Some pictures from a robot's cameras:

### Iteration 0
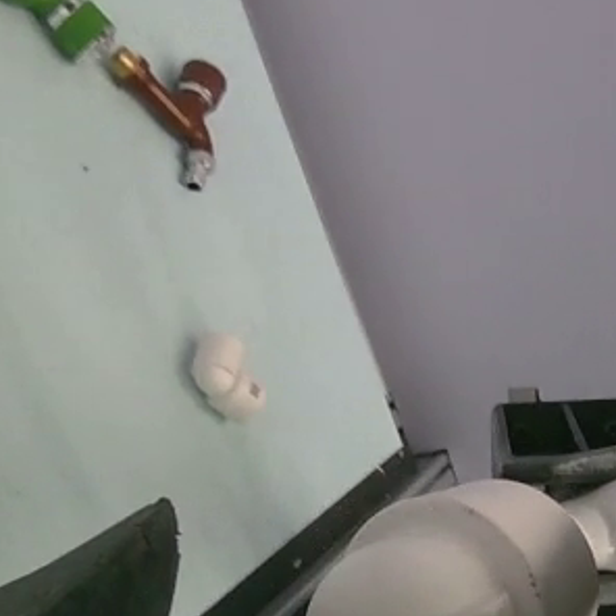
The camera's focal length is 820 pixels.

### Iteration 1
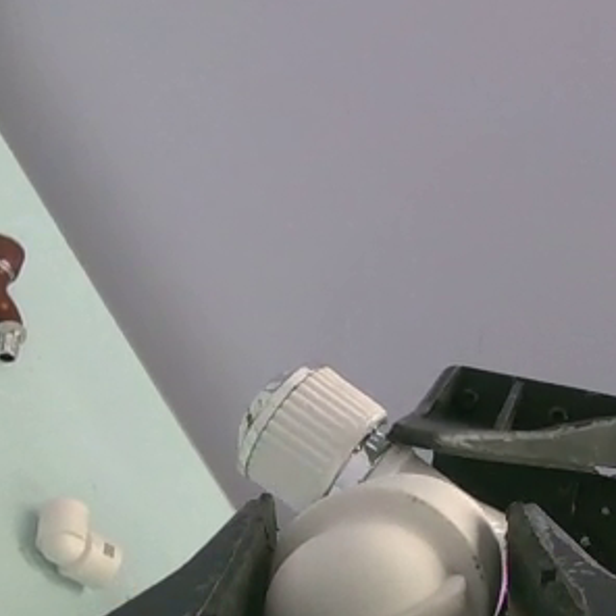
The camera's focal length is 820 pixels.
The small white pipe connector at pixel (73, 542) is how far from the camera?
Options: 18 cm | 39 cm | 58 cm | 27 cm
58 cm
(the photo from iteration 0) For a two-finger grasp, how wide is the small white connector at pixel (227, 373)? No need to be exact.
4 cm
